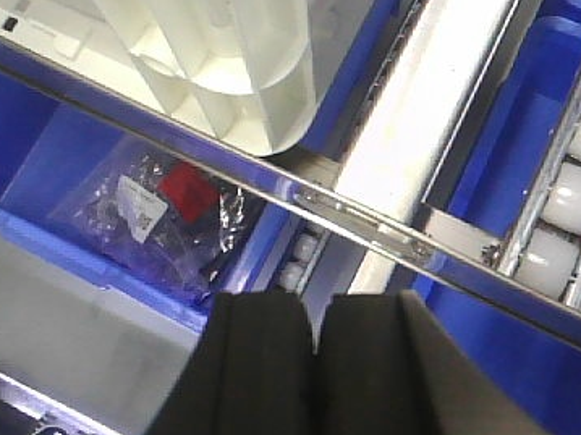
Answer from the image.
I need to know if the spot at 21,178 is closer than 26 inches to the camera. no
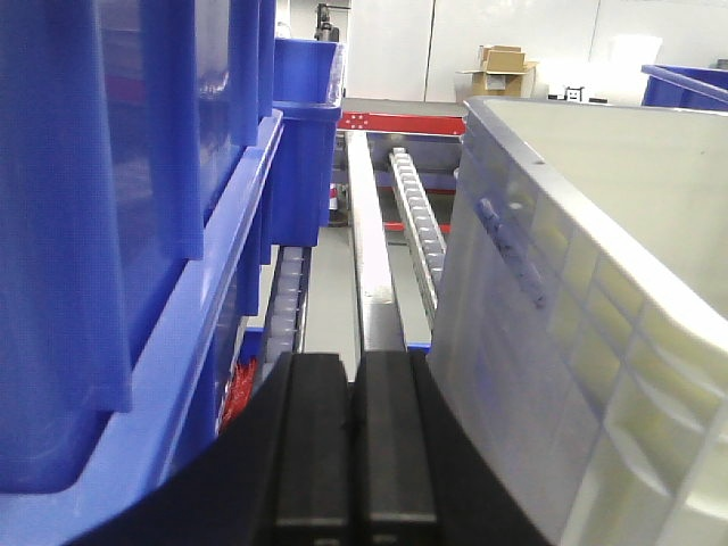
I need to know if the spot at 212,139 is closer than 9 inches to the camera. no
